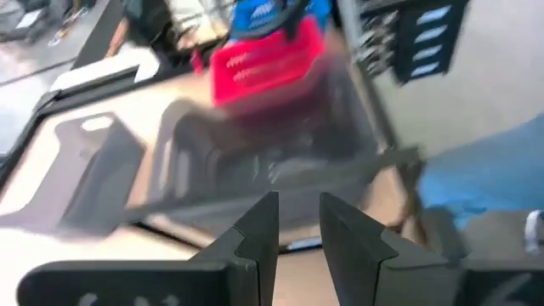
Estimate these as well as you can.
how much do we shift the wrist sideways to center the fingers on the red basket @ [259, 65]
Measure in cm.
left: 3.2 cm
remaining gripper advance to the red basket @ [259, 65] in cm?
30.7 cm
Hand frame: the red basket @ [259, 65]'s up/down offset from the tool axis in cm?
up: 4.4 cm
